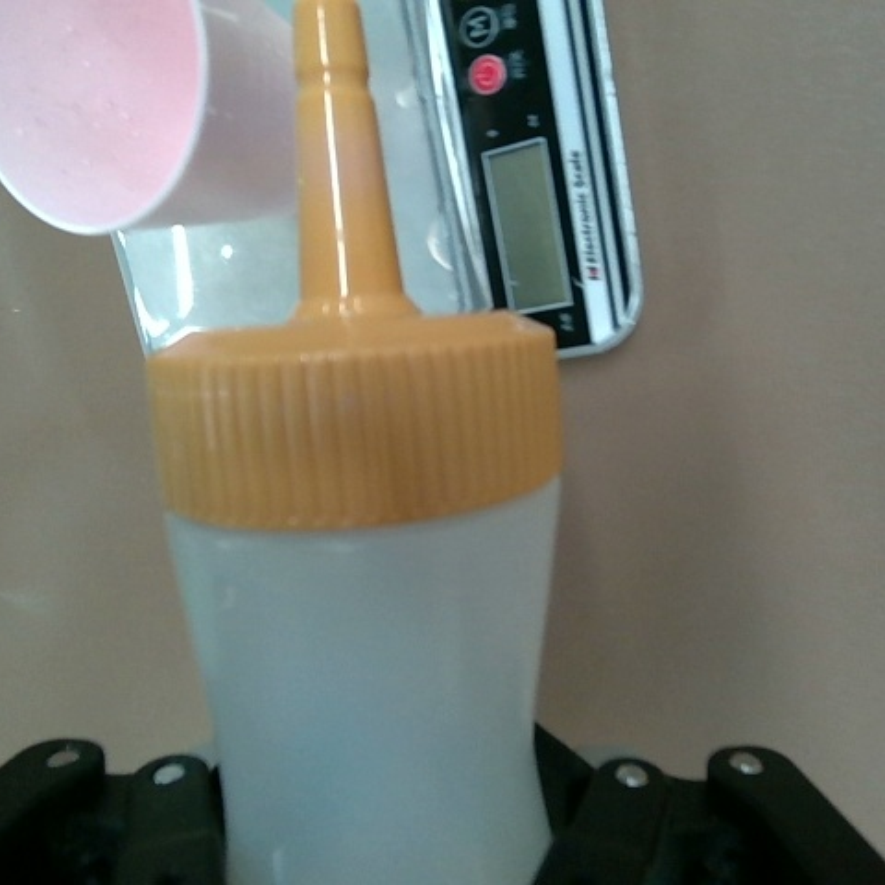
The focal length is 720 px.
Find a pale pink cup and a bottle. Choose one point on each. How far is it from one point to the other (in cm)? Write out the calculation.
Pale pink cup: pixel (122, 115), depth ≈ 18.7 cm
Bottle: pixel (358, 452), depth ≈ 8.7 cm
Gap across the image ≈ 11.9 cm
Depth gap = 18.7 − 8.7 = 10.0 cm
Straight-line distance = √(gap across the image² + depth gap²) = √(11.9² + 10.0²) = 15.5 cm
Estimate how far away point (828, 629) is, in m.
0.257
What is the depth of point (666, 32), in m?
0.227
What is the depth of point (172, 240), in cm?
27.1
